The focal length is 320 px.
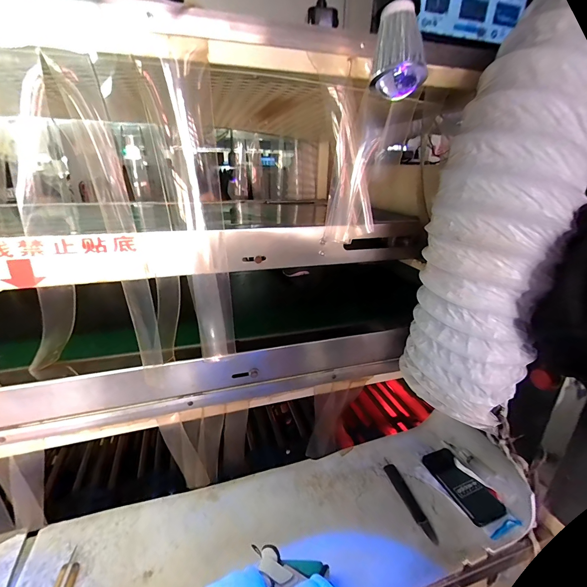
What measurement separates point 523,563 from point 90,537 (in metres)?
0.86

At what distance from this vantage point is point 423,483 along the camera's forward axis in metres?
0.72

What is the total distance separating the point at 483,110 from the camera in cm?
43.8

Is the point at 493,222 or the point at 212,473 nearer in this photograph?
the point at 493,222

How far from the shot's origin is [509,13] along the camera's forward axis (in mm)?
540

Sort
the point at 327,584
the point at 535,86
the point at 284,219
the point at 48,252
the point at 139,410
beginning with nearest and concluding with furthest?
1. the point at 535,86
2. the point at 327,584
3. the point at 48,252
4. the point at 139,410
5. the point at 284,219

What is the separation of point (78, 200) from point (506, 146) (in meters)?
0.64

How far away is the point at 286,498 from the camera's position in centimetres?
68.4

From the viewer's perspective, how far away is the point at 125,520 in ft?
2.09

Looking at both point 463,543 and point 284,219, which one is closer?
point 463,543

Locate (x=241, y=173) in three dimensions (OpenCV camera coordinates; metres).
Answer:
(-0.209, -0.476, 1.256)

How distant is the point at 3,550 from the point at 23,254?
55.4 centimetres

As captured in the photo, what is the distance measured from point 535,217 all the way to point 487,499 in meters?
0.59

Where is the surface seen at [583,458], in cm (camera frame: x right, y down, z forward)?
(53.0, 30.2, 57.7)

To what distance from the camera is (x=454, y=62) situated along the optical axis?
56.8 cm

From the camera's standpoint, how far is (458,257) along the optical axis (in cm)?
49.1

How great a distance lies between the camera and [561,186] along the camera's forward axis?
0.41 metres

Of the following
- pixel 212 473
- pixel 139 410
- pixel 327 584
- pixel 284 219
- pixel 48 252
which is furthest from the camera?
pixel 284 219

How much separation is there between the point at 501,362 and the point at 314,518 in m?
0.47

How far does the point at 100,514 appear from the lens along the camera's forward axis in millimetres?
649

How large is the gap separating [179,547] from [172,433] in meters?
0.21

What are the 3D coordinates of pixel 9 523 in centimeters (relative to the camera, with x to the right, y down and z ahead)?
(-54.2, 43.8, 60.2)

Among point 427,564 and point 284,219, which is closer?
point 427,564
